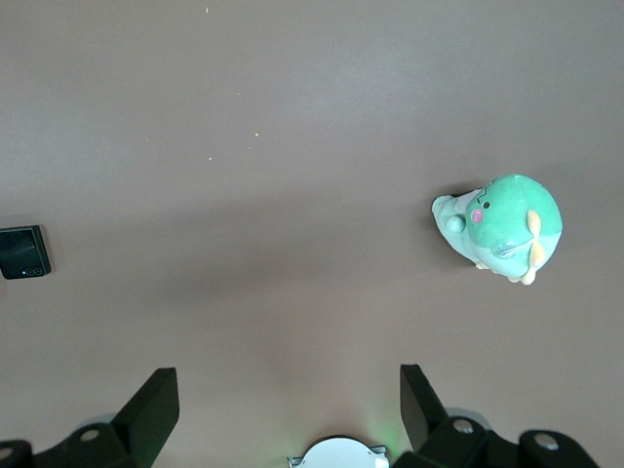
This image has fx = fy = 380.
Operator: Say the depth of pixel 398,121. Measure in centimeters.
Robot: 56.1
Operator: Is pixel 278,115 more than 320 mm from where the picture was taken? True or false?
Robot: True
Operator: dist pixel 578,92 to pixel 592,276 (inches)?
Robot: 11.7
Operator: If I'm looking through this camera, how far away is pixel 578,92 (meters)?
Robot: 0.549
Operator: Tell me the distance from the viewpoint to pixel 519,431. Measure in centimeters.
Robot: 70.2
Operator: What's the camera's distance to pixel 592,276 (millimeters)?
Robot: 622
